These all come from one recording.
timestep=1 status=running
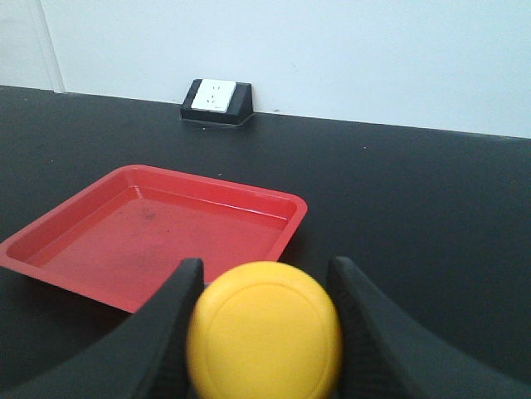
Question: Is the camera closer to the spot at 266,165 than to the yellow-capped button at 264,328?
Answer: No.

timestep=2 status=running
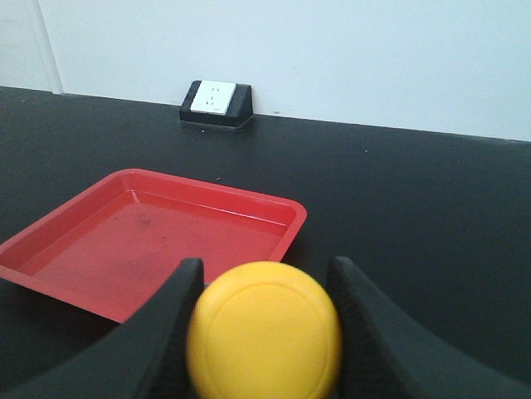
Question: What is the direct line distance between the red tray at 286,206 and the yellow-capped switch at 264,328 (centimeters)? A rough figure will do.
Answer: Straight line: 47 cm.

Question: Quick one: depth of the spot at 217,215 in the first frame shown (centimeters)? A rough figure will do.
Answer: About 60 cm from the camera.

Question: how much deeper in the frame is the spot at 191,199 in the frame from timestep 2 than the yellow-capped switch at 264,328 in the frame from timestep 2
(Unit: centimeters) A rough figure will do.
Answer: Approximately 53 cm.

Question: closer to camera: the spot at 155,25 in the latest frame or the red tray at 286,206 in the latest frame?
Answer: It looks like the red tray at 286,206 in the latest frame is nearer.

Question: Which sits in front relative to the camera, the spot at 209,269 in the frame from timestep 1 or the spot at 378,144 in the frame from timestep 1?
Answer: Closer: the spot at 209,269 in the frame from timestep 1

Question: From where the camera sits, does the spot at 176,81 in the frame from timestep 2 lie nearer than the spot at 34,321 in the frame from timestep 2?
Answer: No.

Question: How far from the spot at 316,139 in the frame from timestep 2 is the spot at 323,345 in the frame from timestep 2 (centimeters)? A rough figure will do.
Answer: About 75 cm, straight-line.

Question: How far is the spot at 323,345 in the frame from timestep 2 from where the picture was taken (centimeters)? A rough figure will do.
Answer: The depth is 10 cm.

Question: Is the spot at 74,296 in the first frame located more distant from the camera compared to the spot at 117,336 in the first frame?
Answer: Yes.

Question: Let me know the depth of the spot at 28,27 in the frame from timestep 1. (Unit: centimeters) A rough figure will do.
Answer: Looks like 110 cm.

